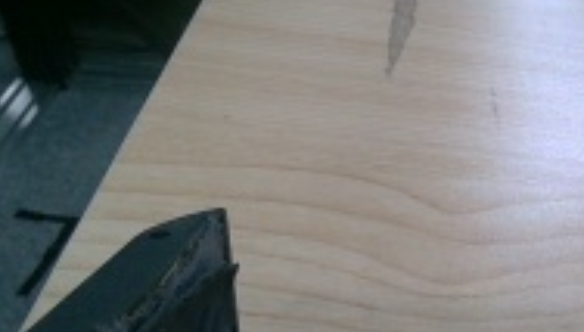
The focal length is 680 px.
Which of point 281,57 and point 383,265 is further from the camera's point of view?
point 281,57

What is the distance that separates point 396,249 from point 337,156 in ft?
0.124

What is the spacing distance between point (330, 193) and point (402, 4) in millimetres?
112

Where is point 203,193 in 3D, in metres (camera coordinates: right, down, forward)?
(-0.021, 0.007, 0.178)

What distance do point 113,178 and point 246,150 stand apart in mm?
34

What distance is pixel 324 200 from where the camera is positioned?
174 mm

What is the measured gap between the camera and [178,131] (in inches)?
7.80

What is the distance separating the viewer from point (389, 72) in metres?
0.221

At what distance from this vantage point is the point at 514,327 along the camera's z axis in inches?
5.48

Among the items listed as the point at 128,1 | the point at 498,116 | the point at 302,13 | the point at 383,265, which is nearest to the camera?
the point at 383,265

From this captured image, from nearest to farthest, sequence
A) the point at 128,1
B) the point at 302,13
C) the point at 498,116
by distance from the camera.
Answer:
the point at 498,116
the point at 302,13
the point at 128,1

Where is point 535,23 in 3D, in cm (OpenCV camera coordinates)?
(9.2, -5.5, 24.9)

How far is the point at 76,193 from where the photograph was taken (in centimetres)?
110.1

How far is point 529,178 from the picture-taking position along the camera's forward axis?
7.02 inches

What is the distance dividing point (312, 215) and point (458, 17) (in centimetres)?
12.1

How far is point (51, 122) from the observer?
1.242 m

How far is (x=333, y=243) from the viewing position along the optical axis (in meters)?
0.162

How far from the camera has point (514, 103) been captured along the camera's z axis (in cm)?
20.7

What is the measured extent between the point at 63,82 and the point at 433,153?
1.179 m

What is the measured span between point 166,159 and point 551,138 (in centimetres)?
10.9

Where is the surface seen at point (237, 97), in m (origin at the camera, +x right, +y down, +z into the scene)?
(-0.015, -0.020, 0.210)

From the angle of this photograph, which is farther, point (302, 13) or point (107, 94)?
point (107, 94)
